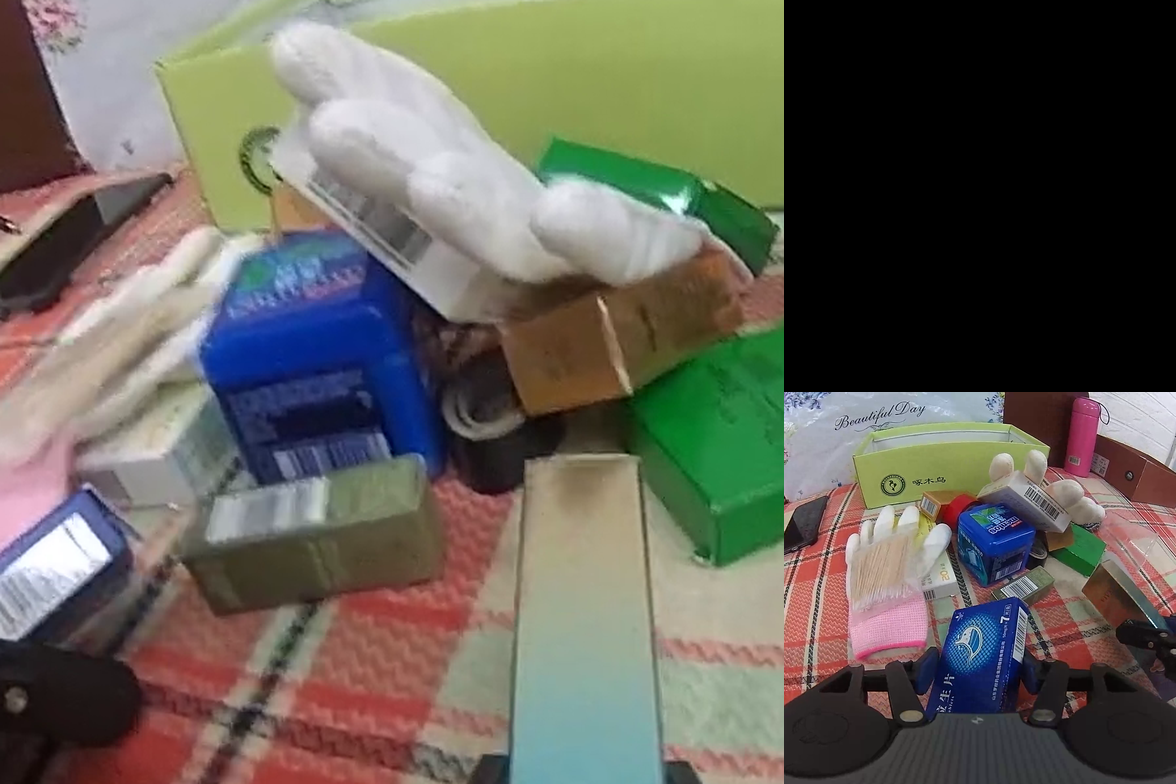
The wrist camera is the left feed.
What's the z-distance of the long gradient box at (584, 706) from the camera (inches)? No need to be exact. 5
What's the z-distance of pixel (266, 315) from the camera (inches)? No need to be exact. 10
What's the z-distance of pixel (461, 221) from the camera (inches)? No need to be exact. 8
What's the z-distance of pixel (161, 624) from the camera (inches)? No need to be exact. 10
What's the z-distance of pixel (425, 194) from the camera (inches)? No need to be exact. 7
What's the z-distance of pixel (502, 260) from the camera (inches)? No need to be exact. 8
